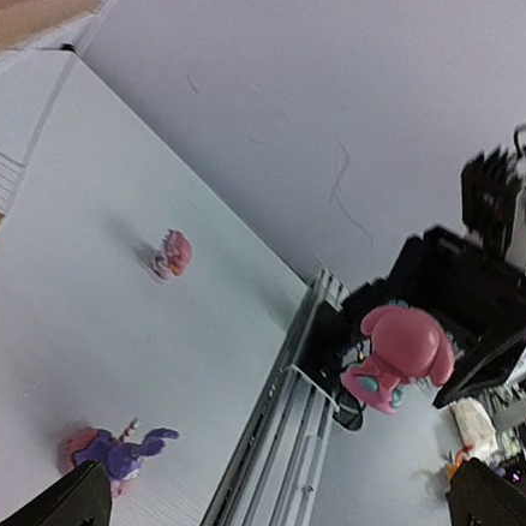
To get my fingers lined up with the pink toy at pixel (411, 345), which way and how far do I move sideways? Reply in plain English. Just about 6.6 centimetres right.
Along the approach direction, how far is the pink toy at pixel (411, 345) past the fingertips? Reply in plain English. 10.5 centimetres from the fingertips.
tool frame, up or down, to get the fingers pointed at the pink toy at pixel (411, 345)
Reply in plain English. Move the gripper down.
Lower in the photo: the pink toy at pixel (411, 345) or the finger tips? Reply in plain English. In the photo, the finger tips appear lower than the pink toy at pixel (411, 345).
